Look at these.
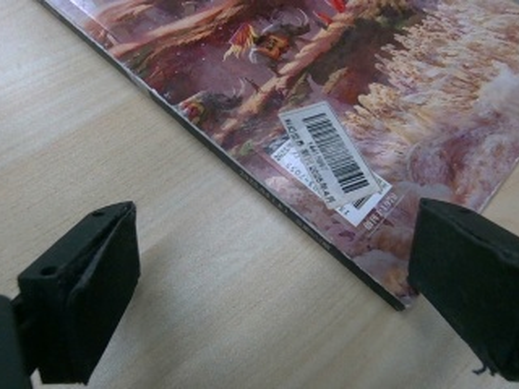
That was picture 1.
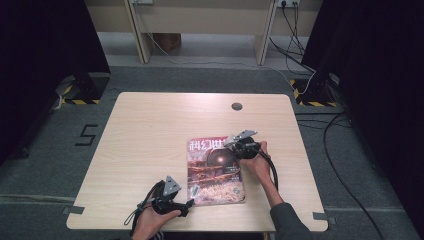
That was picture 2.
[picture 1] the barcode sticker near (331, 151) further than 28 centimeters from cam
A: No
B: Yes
A: No
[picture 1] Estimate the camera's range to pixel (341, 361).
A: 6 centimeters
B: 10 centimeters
B: 10 centimeters
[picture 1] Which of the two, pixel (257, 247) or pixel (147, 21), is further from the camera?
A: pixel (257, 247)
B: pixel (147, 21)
B: pixel (147, 21)
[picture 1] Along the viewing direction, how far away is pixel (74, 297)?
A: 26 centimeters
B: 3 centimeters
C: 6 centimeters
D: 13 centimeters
C: 6 centimeters
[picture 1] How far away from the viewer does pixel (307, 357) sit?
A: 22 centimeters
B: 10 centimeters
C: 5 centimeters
B: 10 centimeters
